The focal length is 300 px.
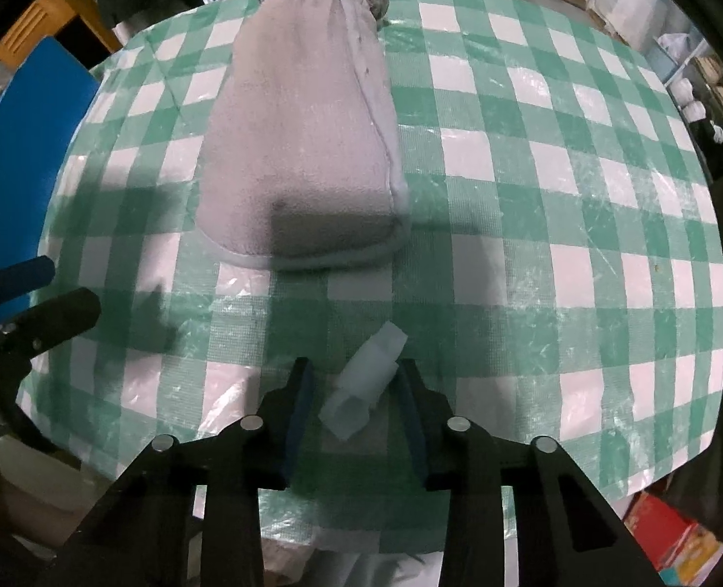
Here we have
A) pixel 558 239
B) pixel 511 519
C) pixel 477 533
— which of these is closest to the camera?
pixel 477 533

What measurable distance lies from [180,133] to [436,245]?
182 mm

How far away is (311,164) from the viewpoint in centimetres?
11.6

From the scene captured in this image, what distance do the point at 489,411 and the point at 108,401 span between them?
209 millimetres

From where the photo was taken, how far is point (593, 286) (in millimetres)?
133

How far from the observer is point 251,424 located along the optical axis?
2.94 inches

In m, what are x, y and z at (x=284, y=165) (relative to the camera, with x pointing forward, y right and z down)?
(0.114, -0.032, -0.054)

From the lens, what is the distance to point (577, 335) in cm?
12.7

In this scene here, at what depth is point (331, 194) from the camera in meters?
0.12

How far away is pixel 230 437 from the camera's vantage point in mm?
68

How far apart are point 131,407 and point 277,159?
15.3cm

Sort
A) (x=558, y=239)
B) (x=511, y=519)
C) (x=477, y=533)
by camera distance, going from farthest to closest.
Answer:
(x=558, y=239), (x=511, y=519), (x=477, y=533)

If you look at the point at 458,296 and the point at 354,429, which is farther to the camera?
the point at 458,296

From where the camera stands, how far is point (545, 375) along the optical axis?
12.3 cm

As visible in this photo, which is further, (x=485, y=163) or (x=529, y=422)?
(x=485, y=163)

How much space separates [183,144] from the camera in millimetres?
155

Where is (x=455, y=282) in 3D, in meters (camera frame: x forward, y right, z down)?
(0.138, 0.045, -0.005)

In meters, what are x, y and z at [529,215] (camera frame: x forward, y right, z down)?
(0.143, 0.093, -0.043)

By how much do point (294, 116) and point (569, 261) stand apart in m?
0.16

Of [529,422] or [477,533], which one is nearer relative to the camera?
[477,533]

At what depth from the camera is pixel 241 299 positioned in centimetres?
14.0

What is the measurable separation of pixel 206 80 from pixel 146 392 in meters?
0.22

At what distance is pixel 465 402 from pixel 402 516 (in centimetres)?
6.1
